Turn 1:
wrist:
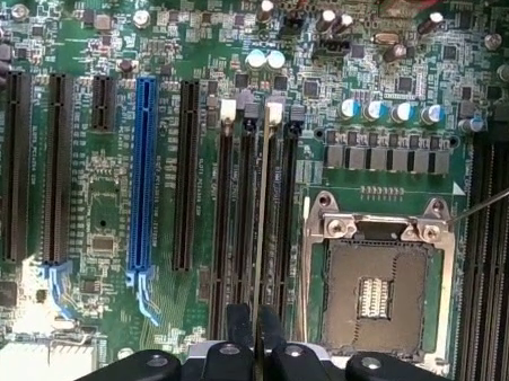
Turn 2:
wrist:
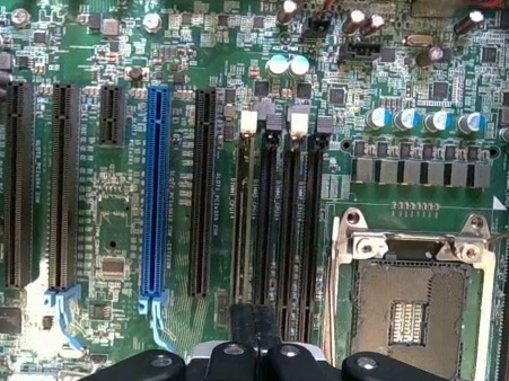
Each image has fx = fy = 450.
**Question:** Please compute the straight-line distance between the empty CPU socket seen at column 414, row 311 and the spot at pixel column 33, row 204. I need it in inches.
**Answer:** 7.0 inches.

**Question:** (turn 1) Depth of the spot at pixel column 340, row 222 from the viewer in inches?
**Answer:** 8.4 inches.

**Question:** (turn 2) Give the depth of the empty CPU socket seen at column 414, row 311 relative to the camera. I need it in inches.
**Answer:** 8.1 inches.

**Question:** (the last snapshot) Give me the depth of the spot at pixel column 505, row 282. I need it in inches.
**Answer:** 8.3 inches.

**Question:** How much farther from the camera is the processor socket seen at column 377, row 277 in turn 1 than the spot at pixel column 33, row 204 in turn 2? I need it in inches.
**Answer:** 1.3 inches.

